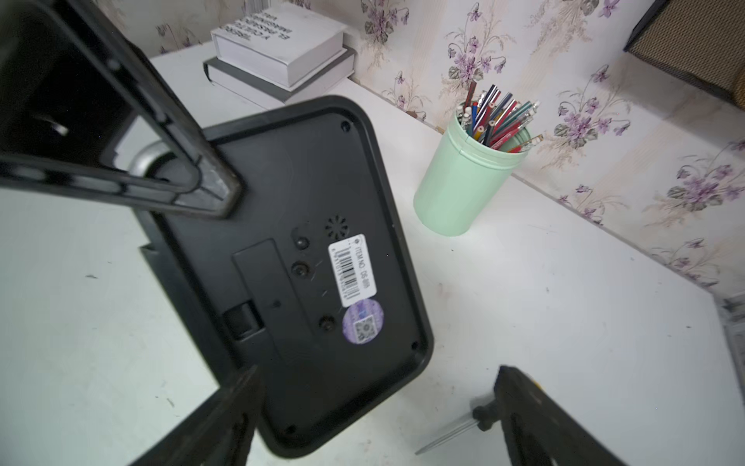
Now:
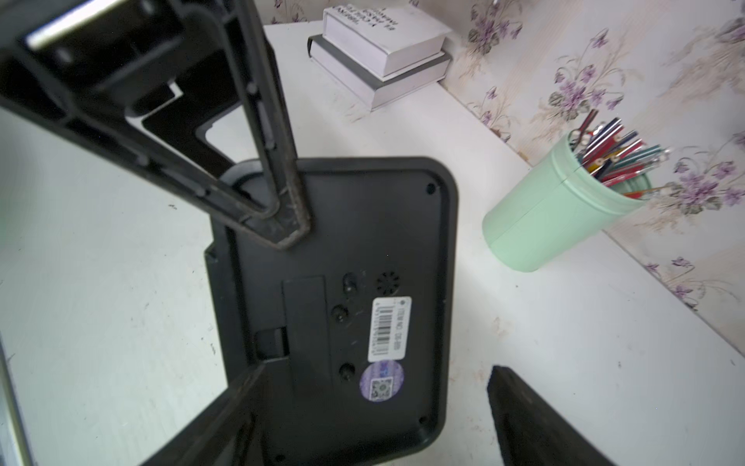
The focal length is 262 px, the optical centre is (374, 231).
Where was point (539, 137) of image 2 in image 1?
[449, 109]
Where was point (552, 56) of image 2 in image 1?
[441, 34]
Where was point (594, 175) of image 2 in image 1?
[482, 140]
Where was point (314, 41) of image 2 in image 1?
[210, 65]
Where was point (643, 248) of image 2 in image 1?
[553, 185]
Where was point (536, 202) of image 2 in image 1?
[446, 174]
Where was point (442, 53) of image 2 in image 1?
[345, 49]
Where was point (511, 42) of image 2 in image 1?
[403, 28]
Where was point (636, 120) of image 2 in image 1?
[522, 76]
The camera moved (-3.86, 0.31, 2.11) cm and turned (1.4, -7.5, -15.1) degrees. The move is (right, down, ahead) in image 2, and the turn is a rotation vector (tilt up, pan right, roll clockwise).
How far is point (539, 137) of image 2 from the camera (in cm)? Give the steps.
Same point in image 1: (449, 109)
Lens distortion: small, but non-square pixels can throw off triangulation
Estimated depth ≈ 53.5 cm
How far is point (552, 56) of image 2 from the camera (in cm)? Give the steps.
Same point in image 1: (441, 34)
Lens distortion: small, but non-square pixels can throw off triangulation
Estimated depth ≈ 47.0 cm
